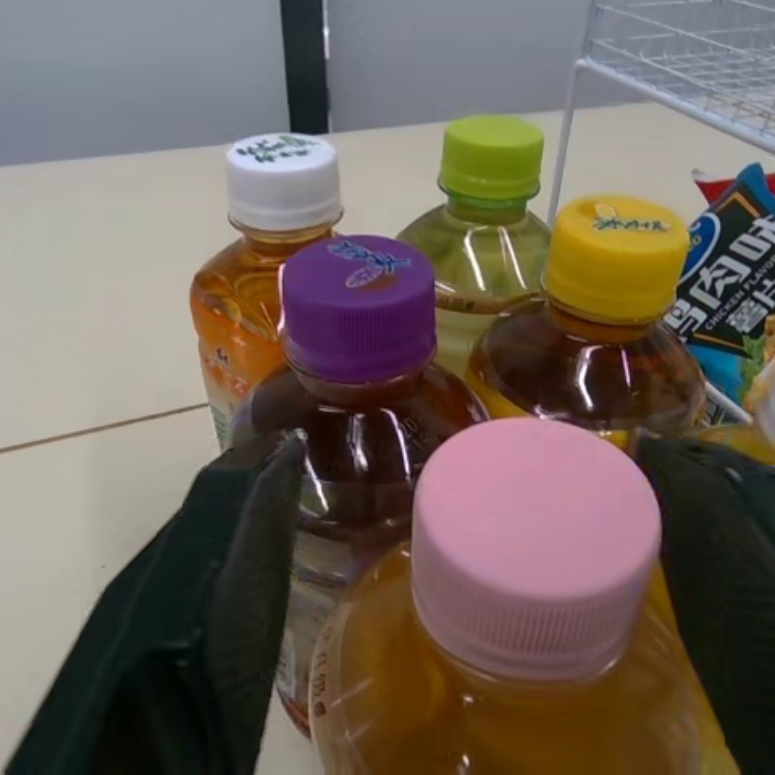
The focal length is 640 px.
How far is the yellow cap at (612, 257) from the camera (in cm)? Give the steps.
Real size ≈ 2.6 cm
Opposite edges: (551, 240), (678, 276)
Size in the image = sqrt((678 - 551)^2 + (276 - 240)^2) = 132 px
Distance from the camera = focal length * real size / size in the image = 640 * 2.6 / 132 = 12.6 cm
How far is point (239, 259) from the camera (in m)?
0.170
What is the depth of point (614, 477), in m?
0.076
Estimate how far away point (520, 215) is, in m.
0.184
